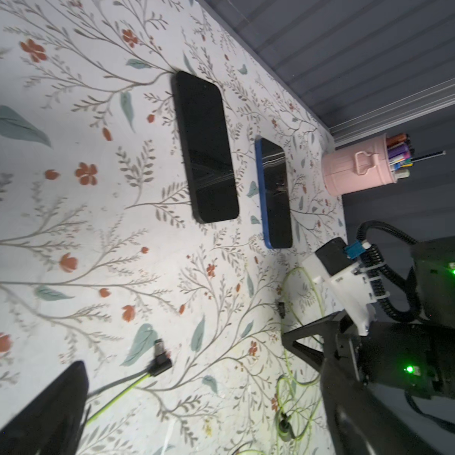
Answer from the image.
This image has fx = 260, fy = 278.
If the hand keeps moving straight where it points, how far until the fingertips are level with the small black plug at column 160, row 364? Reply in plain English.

The forward distance from the fingertips along the gripper's pointing direction to the small black plug at column 160, row 364 is 7.2 centimetres.

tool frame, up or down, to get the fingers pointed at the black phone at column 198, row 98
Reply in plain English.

In the tool frame, pointing straight at the black phone at column 198, row 98 requires the gripper to move up.

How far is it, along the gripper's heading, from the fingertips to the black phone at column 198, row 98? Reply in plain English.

The approach-axis offset between the TCP and the black phone at column 198, row 98 is 24.1 centimetres.

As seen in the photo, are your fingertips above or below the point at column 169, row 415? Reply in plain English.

In the photo, the fingertips are above the point at column 169, row 415.

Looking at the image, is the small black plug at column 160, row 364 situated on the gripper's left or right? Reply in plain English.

To grasp the small black plug at column 160, row 364, the jaws have to slide left.

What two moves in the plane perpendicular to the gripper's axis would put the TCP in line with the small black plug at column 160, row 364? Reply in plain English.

The in-plane displacement from the gripper axis to the small black plug at column 160, row 364 amounts to 3.2 centimetres to the left and 9.3 centimetres down.

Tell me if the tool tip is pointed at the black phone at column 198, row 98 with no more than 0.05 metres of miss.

No

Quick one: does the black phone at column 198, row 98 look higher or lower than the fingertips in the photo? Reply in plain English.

The black phone at column 198, row 98 is higher in the photo.

